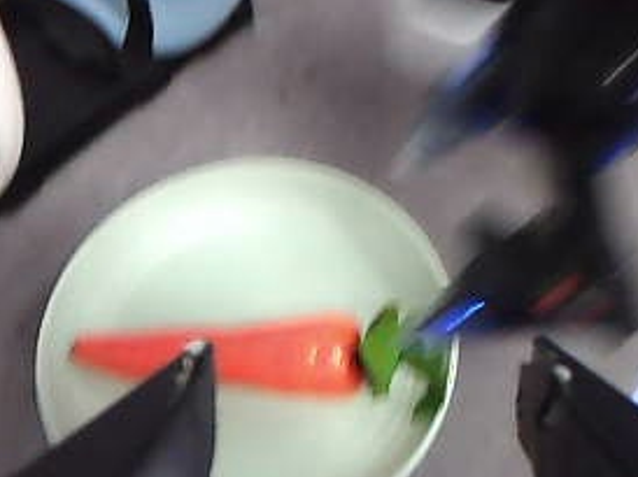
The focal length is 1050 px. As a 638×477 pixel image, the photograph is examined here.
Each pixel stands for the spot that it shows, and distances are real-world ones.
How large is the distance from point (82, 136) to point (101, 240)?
0.087m

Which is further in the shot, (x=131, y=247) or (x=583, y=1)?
(x=131, y=247)

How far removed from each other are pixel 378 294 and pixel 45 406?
166 mm

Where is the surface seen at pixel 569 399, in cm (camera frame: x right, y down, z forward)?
(2.6, 1.7, 11.2)

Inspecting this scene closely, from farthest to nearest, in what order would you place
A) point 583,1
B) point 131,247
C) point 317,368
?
point 131,247 → point 317,368 → point 583,1

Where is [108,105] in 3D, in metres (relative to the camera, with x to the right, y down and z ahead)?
(-0.117, -0.074, 0.591)

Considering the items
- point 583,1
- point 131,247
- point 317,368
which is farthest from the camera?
point 131,247

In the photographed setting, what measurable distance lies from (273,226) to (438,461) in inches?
5.70

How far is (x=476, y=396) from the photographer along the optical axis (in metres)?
0.522

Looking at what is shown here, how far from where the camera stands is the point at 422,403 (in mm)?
504

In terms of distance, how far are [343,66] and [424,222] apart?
0.379ft

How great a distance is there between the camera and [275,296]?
1.779 ft

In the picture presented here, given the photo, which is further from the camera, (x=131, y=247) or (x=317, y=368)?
(x=131, y=247)

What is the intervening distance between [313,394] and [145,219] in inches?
4.89

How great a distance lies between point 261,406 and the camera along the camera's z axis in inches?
20.27

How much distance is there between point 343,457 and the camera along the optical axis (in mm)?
501

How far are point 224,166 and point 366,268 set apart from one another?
9.0 cm

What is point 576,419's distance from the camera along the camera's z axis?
0.354 feet

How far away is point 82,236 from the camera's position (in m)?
0.573

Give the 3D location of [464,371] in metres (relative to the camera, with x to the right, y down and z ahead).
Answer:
(0.072, 0.066, 0.528)

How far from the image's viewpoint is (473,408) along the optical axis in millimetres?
519

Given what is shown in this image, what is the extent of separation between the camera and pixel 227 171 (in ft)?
1.781
